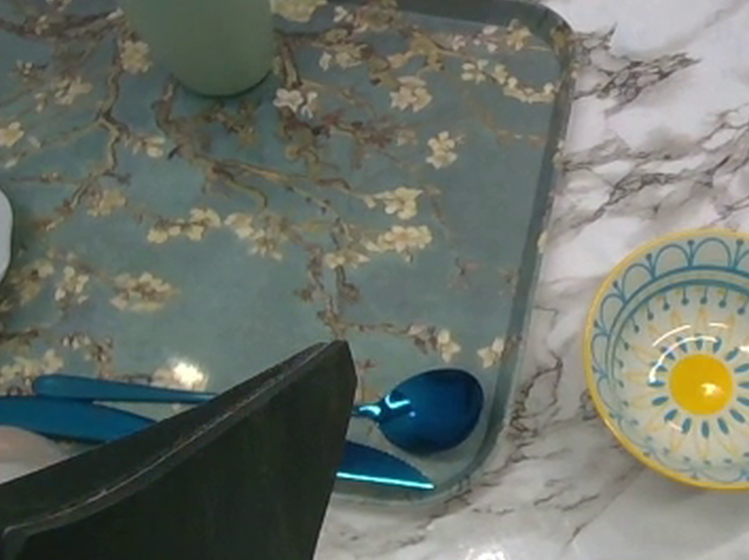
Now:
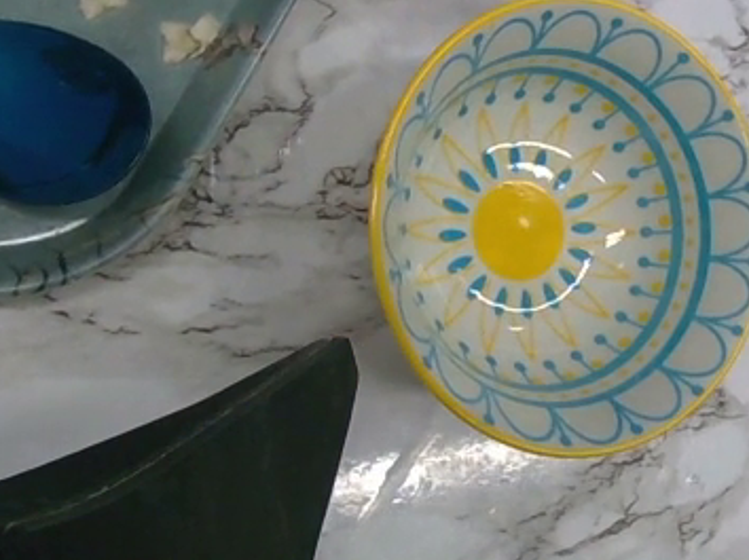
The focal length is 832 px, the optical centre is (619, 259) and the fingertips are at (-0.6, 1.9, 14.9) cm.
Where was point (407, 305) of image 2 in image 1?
[640, 443]
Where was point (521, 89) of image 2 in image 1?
[665, 303]
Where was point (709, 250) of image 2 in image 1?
out of view
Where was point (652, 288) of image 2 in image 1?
out of view
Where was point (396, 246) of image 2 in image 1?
[623, 412]
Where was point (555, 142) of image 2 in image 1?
[702, 325]
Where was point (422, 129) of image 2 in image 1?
[609, 343]
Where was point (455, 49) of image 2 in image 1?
[605, 293]
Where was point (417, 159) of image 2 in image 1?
[619, 363]
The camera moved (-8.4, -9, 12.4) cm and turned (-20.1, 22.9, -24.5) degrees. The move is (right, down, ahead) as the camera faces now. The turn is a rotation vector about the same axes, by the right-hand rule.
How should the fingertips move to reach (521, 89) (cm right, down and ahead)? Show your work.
Same point in image 1: (665, 303)
Lens distortion: small
Corrected for the turn = (665, 303) rotated by (20.1, -22.9, 24.5) degrees = (365, -58)
Shift in x = 365 − 521 = -156 px
Pixels from centre = 365 − 619 = -254 px
Depth = (focal length × move right − pixels from centre × move ahead) ÷ shift = (832 × (-8.4) − (-254) × 12.4) ÷ (-156) = (-6988.8 − (-3149.6)) ÷ (-156) = -3839.2 ÷ (-156) = 24.6 cm
Right of the camera = (x − centre x) × depth ÷ focal length = (521 − 619) × 24.6 ÷ 832 = -2.9 cm
Down from the camera = (y − centre y) × depth ÷ focal length = (89 − 259) × 24.6 ÷ 832 = -5.0 cm
Offset = (right, down, depth) − fingertips = (-2.9, -5.0, 24.6) − (-0.6, 1.9, 14.9) = (-2.3, -6.9, 9.7) cm
Would the fingertips close on that exact spot? no
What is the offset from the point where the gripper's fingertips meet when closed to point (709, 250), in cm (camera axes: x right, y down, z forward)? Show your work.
Same point in image 1: out of view, so can't triangulate
Estimated depth ≈ 25.8 cm
Right of the camera = (x − centre x) × depth ÷ focal length = (709 − 619) × 25.8 ÷ 832 = 2.8 cm
Down from the camera = (y − centre y) × depth ÷ focal length = (250 − 259) × 25.8 ÷ 832 = -0.3 cm
Offset = (right, down, depth) − fingertips = (2.8, -0.3, 25.8) − (-0.6, 1.9, 14.9) = (3.4, -2.2, 10.9) cm
Would the fingertips close on that exact spot? no
